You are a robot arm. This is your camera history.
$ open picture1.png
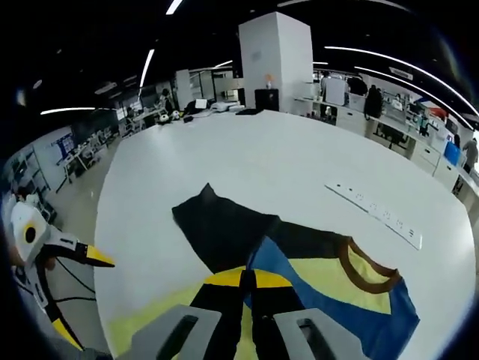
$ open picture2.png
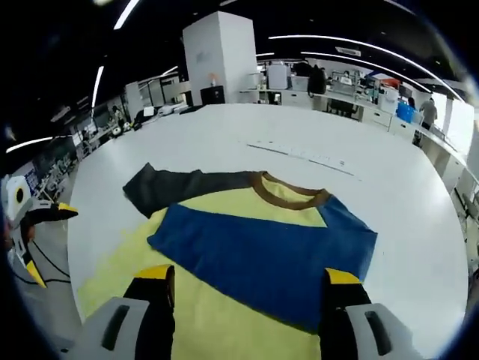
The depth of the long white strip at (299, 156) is 36 centimetres.
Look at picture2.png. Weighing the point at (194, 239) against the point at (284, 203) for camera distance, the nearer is the point at (194, 239).
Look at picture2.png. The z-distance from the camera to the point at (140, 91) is 376 centimetres.
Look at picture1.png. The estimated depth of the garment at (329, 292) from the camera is 16 centimetres.
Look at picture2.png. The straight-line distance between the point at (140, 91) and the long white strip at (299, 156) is 625 centimetres.
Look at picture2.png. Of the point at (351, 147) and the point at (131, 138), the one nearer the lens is the point at (351, 147).
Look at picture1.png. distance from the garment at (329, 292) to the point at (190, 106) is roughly 164 centimetres
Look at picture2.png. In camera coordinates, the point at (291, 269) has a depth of 16 centimetres.
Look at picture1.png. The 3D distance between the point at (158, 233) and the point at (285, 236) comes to 24 centimetres.
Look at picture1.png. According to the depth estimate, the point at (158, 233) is 28 centimetres from the camera.
